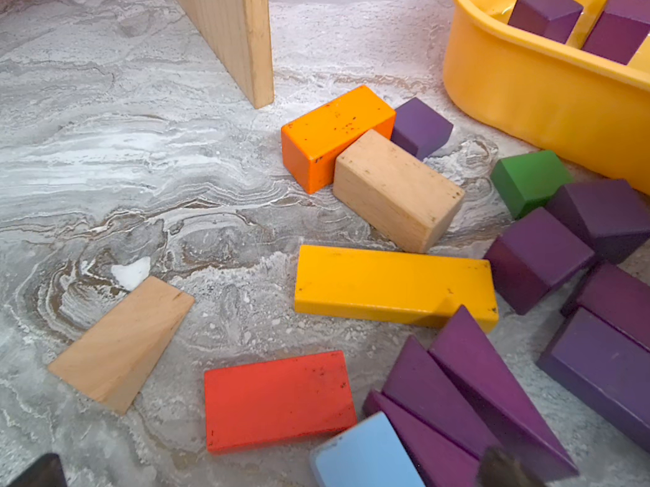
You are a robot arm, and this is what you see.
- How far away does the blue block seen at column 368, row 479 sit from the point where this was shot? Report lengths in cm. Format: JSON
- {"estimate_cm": 14.1}
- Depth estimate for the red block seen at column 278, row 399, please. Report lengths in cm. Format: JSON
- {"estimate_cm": 17.1}
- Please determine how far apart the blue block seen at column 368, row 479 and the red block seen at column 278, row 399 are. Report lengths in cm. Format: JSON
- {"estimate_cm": 4.4}
